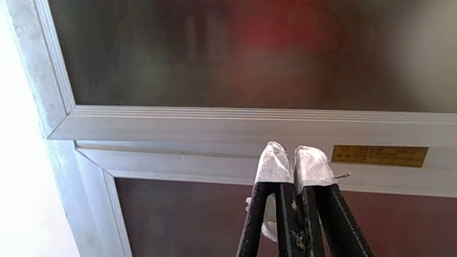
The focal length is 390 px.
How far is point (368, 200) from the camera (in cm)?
37.8
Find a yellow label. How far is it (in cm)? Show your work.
Position in the image: (384, 155)
Opposite edges: (333, 153), (425, 157)
Span in pixels = sqrt((425 - 333)**2 + (157 - 153)**2) = 92 px
Physical span ~ 8.6 cm
Distance from the camera = focal length * physical span / span in pixels = 390 * 8.6 / 92 = 36.5 cm
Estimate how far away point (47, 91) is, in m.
0.364
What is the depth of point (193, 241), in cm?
46.3
